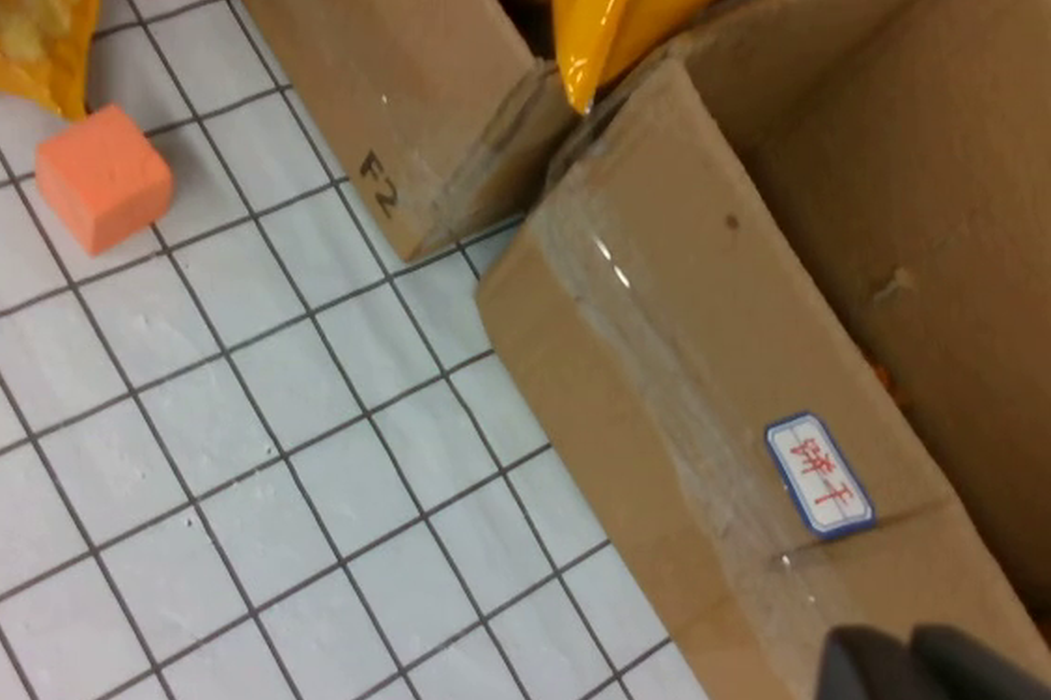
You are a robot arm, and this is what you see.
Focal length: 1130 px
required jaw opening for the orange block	4.5 centimeters.
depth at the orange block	41.4 centimeters.
